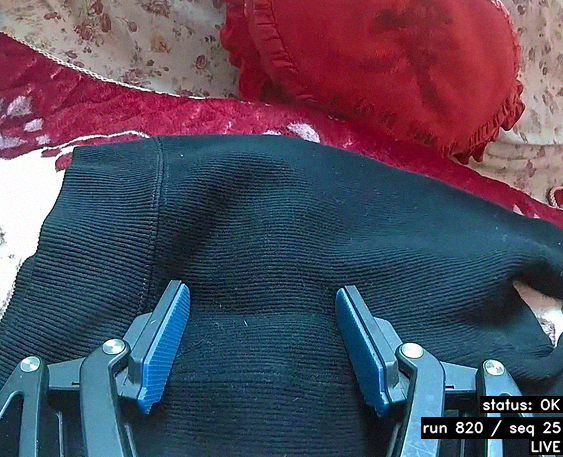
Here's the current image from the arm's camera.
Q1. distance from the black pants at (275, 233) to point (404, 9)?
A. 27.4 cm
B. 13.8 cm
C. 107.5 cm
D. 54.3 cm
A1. A. 27.4 cm

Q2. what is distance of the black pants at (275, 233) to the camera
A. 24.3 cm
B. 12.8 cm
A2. B. 12.8 cm

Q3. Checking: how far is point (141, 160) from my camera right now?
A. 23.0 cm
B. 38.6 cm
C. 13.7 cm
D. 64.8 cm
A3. C. 13.7 cm

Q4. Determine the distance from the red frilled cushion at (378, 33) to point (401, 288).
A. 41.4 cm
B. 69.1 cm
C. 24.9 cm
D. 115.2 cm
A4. C. 24.9 cm

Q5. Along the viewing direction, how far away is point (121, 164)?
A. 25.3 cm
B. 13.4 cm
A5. B. 13.4 cm

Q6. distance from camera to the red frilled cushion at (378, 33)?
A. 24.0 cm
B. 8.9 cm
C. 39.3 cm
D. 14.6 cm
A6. A. 24.0 cm

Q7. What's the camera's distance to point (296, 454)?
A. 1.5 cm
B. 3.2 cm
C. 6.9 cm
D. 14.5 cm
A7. C. 6.9 cm

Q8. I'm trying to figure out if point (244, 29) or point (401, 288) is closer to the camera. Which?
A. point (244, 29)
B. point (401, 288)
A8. B. point (401, 288)

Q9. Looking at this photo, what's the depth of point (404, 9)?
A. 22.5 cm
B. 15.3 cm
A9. A. 22.5 cm

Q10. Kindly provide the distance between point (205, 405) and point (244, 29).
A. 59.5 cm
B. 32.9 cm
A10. B. 32.9 cm

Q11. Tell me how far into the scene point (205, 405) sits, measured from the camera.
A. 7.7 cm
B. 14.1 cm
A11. A. 7.7 cm

